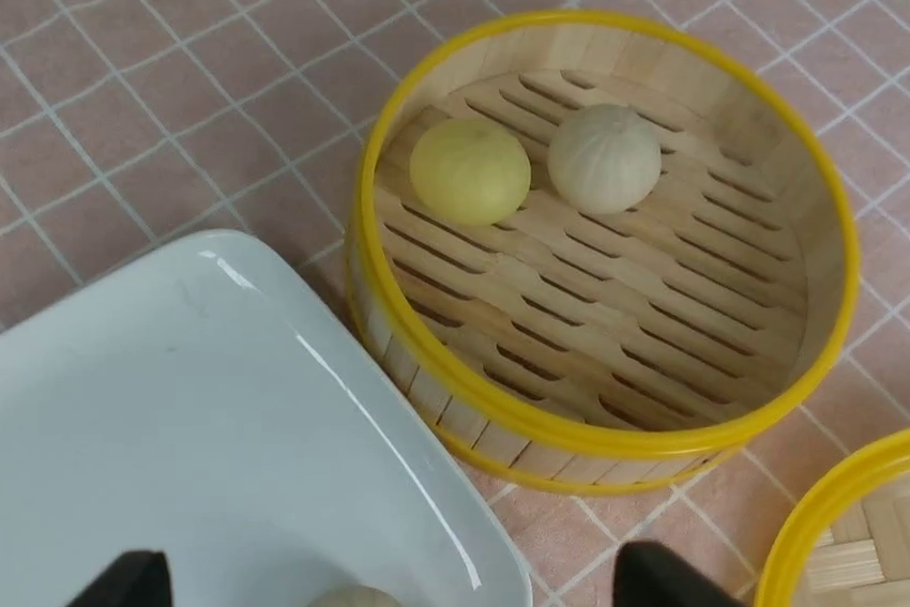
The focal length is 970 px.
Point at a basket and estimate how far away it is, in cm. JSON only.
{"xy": [598, 346], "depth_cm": 44.6}
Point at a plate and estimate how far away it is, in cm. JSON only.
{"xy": [180, 421], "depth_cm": 44.0}
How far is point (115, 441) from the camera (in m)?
0.43
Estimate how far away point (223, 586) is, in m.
0.41
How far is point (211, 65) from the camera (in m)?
0.53
